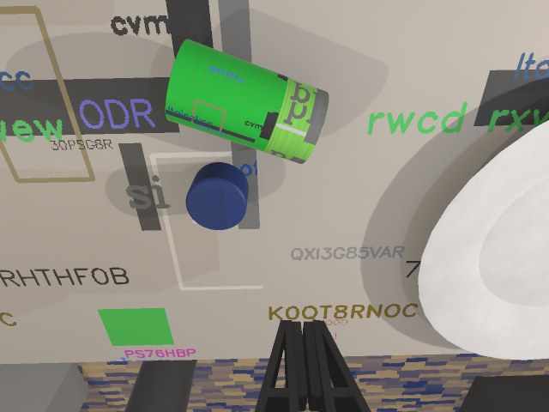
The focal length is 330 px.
How far forward must the end effector still travel before its fingertips draw level with the battery at pixel (244, 103)? Answer in centimeters. Tell me briefly. The battery at pixel (244, 103) is 6.8 centimeters ahead.
Quick one: is point (186, 219) leftward of the tool tip? yes
Robot self-check: advance 3 centimeters in gripper direction; still short of the cylinder at pixel (218, 196)? yes
how far left-right is the cylinder at pixel (218, 196) relative to the hand
Answer in centimeters. Tell me briefly. Probably 3.4 centimeters left.
